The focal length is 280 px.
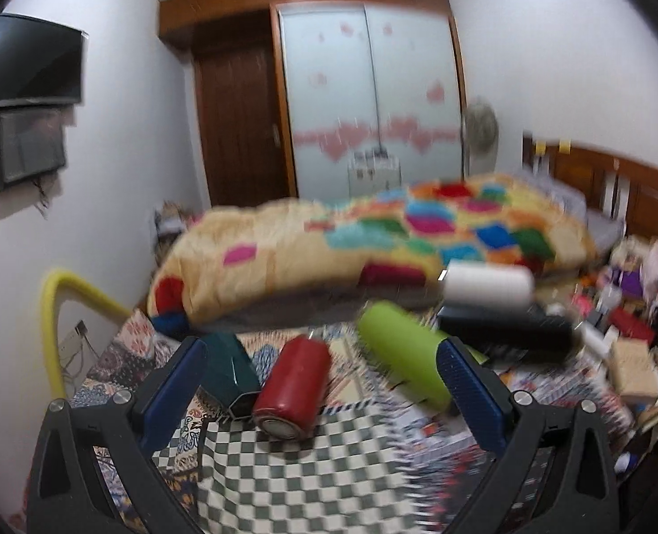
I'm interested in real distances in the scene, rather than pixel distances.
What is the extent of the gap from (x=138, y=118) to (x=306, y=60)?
1.30 m

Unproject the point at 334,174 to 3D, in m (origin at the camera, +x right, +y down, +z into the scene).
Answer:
(0.046, -0.728, 2.074)

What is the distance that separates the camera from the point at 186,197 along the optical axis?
2.20m

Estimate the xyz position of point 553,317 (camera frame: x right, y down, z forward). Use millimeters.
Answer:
(273, 63, 245)

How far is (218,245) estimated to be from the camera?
71.7 centimetres

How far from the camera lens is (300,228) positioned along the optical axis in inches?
28.10

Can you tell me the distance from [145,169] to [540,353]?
2.12 m

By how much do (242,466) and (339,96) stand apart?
2193 mm

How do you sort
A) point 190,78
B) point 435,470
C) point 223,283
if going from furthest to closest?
point 190,78 → point 223,283 → point 435,470

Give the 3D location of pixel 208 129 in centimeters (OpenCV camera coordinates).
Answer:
(-118.9, -136.0, 228.9)

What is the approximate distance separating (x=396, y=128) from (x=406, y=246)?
5.479ft

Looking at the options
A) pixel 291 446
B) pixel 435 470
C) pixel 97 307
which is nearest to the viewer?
pixel 435 470

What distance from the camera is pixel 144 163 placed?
1478mm

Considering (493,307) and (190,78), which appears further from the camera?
(190,78)

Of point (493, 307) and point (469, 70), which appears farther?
point (469, 70)

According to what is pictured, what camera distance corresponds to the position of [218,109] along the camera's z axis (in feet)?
7.24

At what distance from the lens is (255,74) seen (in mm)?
2084

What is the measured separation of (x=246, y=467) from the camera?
0.20 meters

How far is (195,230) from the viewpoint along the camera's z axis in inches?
30.59

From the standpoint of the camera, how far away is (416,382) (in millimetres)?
248

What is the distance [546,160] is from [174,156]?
108.02 inches

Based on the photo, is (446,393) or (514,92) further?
(514,92)

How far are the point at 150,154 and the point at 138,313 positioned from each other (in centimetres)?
155.0
